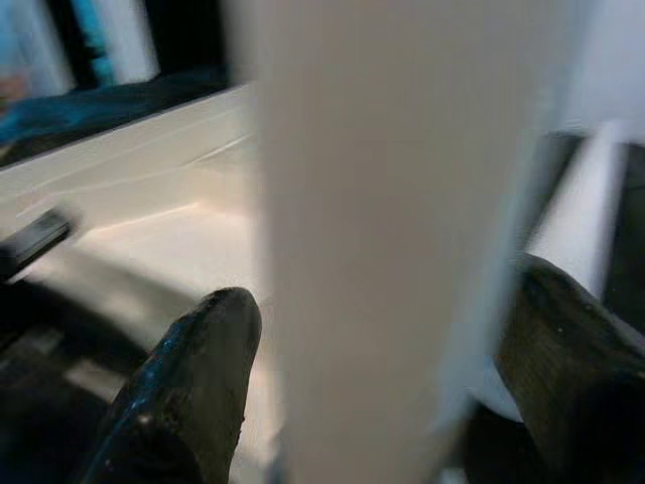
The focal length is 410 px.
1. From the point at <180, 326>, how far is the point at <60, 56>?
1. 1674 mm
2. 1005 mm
2
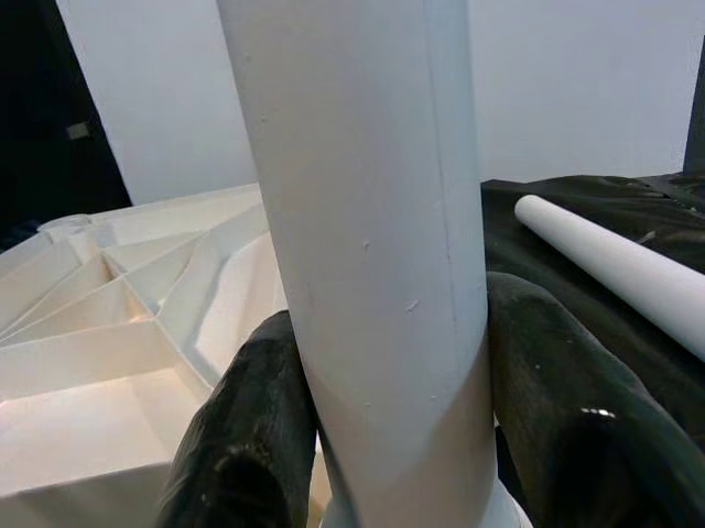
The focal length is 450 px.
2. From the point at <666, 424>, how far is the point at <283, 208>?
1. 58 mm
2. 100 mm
1
